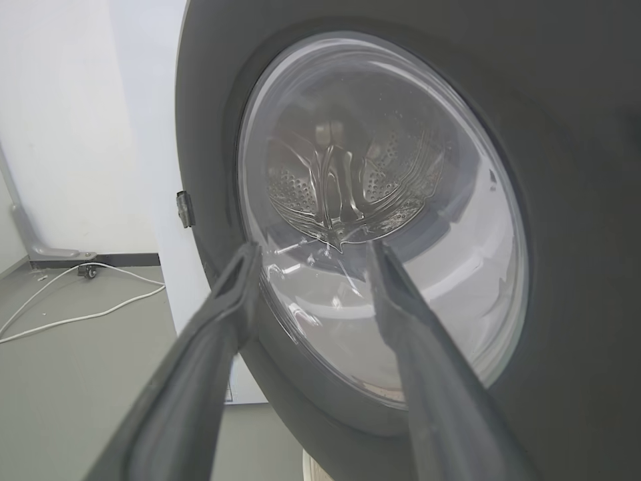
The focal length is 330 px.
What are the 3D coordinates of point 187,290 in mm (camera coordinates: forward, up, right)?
(516, -79, -210)

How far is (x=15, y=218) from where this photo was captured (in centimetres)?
100.8

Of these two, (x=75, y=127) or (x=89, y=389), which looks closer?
(x=89, y=389)

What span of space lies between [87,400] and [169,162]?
0.594 metres

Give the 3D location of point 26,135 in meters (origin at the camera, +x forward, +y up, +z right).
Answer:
(0.917, 0.306, -0.864)

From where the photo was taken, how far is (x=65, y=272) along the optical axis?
3.638 ft

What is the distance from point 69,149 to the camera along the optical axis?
94.6 cm

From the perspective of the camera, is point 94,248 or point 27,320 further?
point 94,248

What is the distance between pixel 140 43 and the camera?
0.361 meters

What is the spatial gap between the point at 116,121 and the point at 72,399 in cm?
72.6

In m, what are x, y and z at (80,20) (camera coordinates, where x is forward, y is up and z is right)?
(0.800, 0.573, -0.625)

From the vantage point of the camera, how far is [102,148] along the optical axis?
95.4cm

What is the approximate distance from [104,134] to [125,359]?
0.637 metres

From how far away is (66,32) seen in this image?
0.809m

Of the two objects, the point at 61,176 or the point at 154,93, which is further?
the point at 61,176

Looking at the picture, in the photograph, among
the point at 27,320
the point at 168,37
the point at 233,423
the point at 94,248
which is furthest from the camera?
the point at 94,248

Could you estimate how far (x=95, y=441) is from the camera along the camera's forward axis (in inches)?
23.53

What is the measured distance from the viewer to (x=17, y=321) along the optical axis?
897 mm

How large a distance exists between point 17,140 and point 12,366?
638mm

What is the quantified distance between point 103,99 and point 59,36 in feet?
0.594

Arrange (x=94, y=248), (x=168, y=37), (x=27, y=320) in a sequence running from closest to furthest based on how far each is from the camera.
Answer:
1. (x=168, y=37)
2. (x=27, y=320)
3. (x=94, y=248)

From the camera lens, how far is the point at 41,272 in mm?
1106

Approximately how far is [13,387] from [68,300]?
1.049ft
